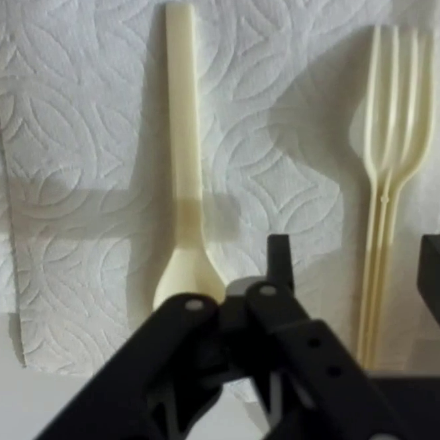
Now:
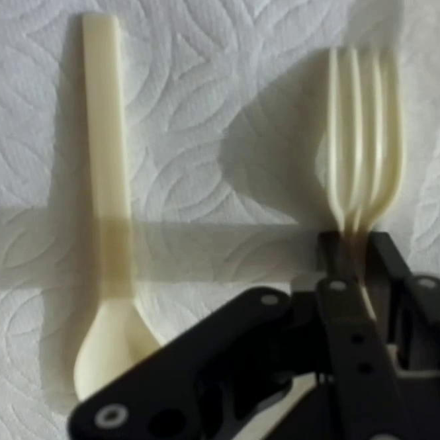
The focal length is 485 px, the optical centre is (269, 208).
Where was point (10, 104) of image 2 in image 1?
[109, 79]
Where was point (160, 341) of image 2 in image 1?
[223, 281]
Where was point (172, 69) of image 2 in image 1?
[236, 47]
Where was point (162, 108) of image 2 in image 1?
[228, 81]
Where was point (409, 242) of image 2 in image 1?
out of view
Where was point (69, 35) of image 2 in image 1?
[155, 21]
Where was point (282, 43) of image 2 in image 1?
[329, 22]
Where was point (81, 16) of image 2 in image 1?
[164, 6]
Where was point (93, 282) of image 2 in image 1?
[170, 228]
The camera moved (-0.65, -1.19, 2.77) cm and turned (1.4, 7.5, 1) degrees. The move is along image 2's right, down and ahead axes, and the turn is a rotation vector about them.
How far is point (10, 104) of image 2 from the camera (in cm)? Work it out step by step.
Same point in image 1: (109, 79)
Lens distortion: small
Without the rotation = (109, 79) rotated by (-1.4, -7.5, -1) degrees = (34, 88)
Disparity in x = 34 - 10 = 24 px
Pixels from centre = 34 - 269 = -235 px
Depth = (focal length * move right - pixels from centre * move ahead) / disparity = (485 * (-0.65) - (-235) * 2.77) / 24 = (-315.25 - (-650.95)) / 24 = 335.7 / 24 = 14.0 cm
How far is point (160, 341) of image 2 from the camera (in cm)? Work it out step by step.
Same point in image 1: (223, 281)
Lens distortion: small
Without the rotation = (223, 281) rotated by (-1.4, -7.5, -1) degrees = (159, 296)
Disparity in y = 296 - 341 = -45 px
Pixels from centre = 296 - 208 = 88 px
Depth = (focal length * move down - pixels from centre * move ahead) / disparity = (485 * (-1.19) - 88 * 2.77) / (-45) = (-577.15 - 243.76) / (-45) = -820.91 / (-45) = 18.2 cm
